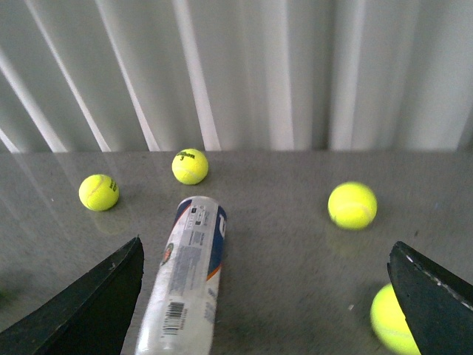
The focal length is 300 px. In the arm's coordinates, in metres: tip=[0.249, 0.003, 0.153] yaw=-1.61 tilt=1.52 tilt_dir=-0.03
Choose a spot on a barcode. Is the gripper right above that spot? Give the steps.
Barcode: pixel (171, 325)
Going straight down, the gripper lands: below the image
Error right in the image ≈ -0.100 m
Error up in the image ≈ 0.092 m
Image right, in the arm's axes = (cos(yaw), sin(yaw)) = (cos(-1.61), sin(-1.61)) = (-0.039, -0.999)
Image up, in the arm's axes = (-sin(yaw), cos(yaw)) = (0.999, -0.039)
Move = error right × image right + error up × image up = -0.100 × (-0.039, -0.999) + 0.092 × (0.999, -0.039) = (0.096, 0.096) m
Goal = tip + move = (0.249, 0.003) + (0.096, 0.096) = (0.345, 0.099) m
Distance to move = √(0.096² + 0.096²) = 0.136 m
Lined up (within 0.02 m)? 0.136 ≥ 0.02, so no
